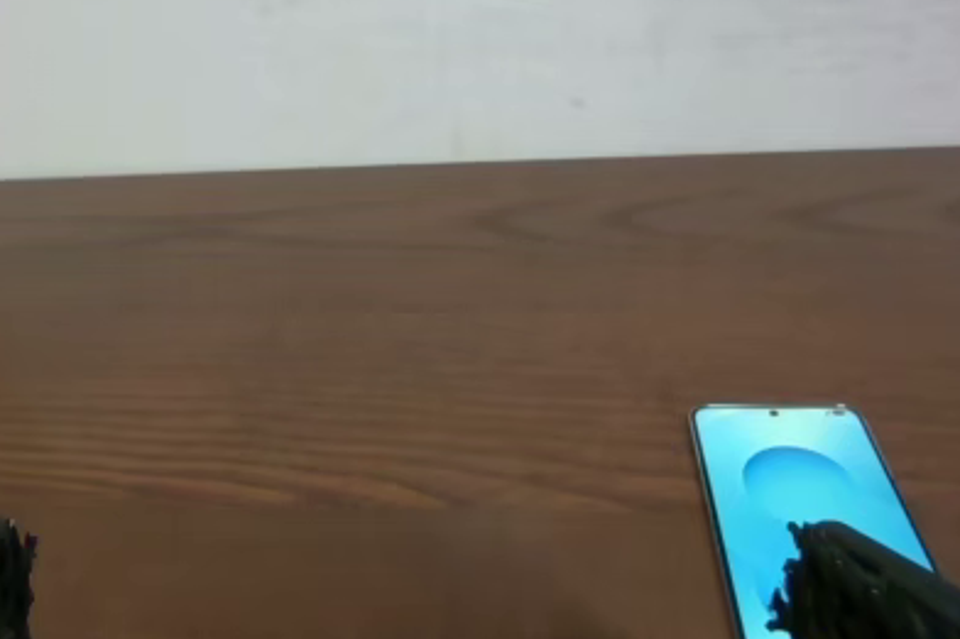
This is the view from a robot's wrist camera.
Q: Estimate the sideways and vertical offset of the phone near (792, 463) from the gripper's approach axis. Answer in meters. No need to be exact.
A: The gripper should go 0.16 meters right and 0.13 meters down.
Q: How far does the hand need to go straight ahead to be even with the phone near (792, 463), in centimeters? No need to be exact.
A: 18 centimeters or so.
